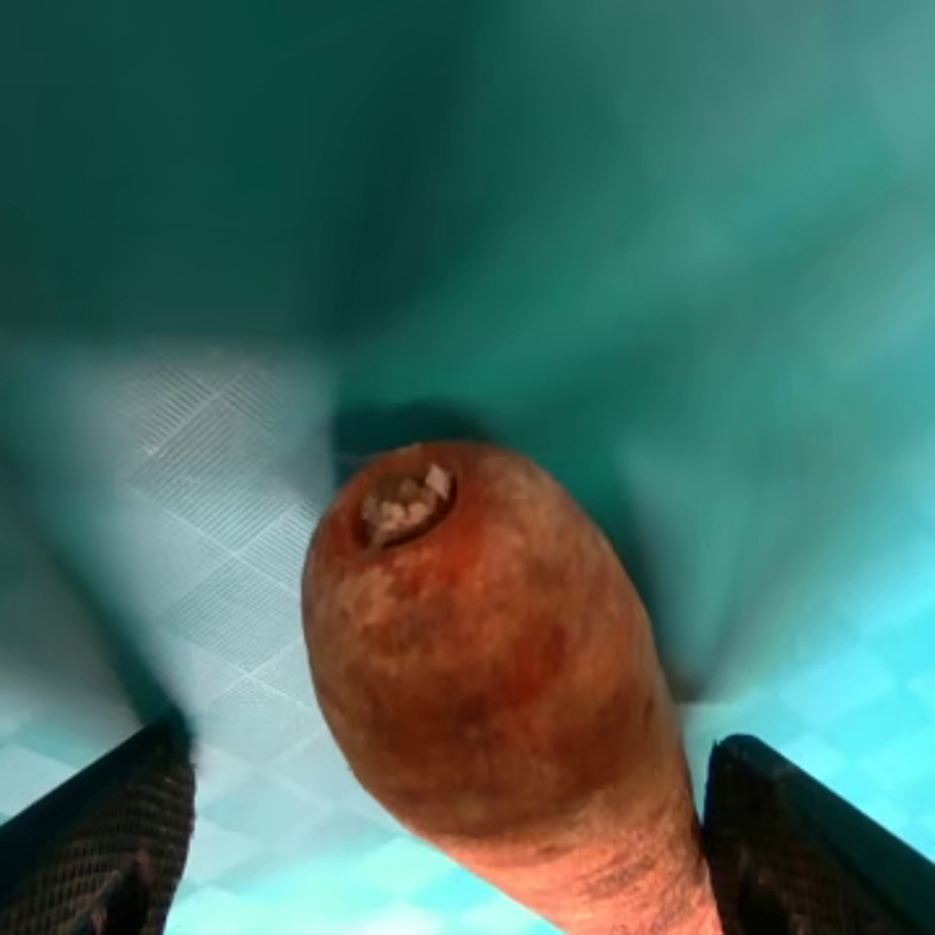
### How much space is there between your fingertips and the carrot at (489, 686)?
3.4cm away.

